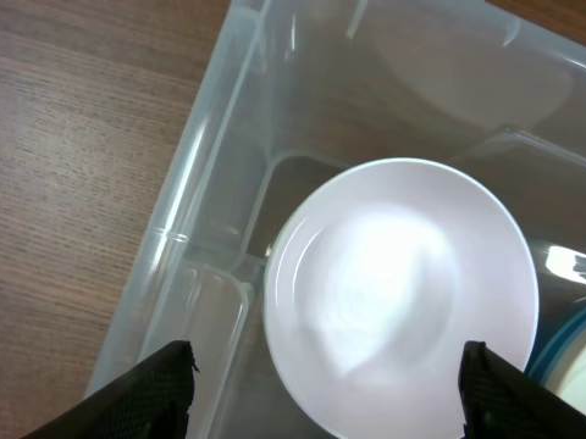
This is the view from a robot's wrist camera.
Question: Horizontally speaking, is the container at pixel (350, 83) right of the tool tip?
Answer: Yes.

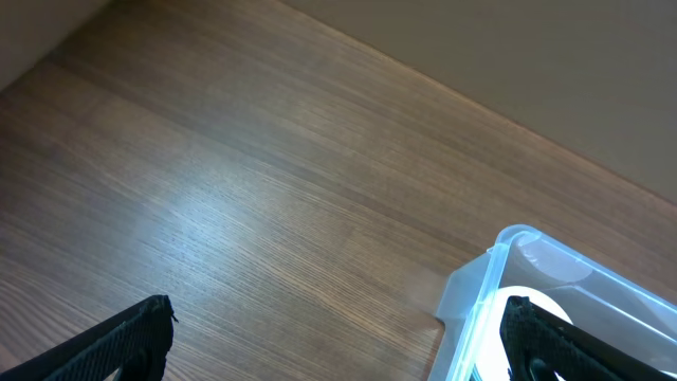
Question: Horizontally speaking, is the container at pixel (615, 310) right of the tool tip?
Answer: Yes.

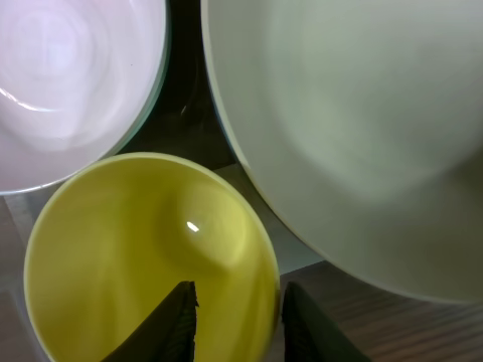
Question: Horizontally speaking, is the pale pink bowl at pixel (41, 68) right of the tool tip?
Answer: No.

